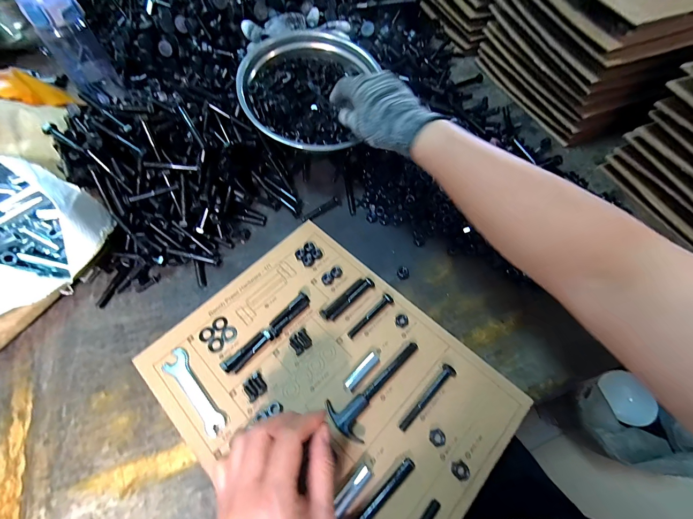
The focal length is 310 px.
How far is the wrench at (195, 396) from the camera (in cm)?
36.8
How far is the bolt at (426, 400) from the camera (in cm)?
35.2
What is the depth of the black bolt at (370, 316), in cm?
40.2
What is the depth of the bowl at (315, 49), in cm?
48.1
